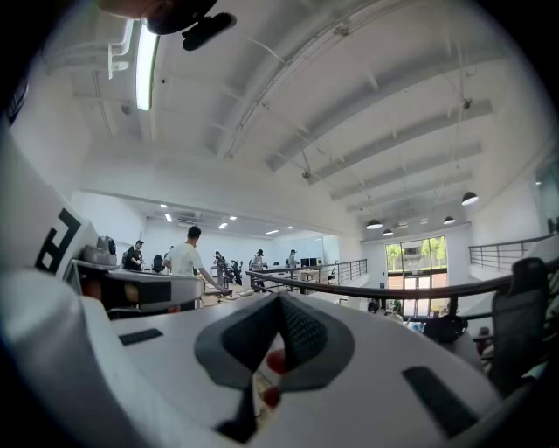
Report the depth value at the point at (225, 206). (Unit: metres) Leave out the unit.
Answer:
2.47
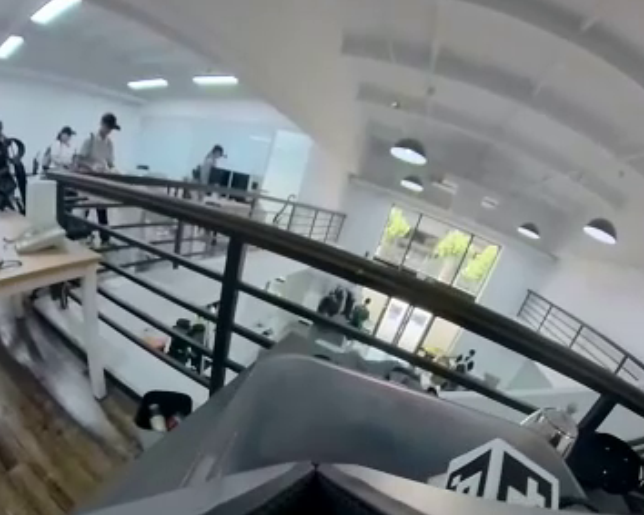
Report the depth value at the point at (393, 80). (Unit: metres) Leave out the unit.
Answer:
4.65
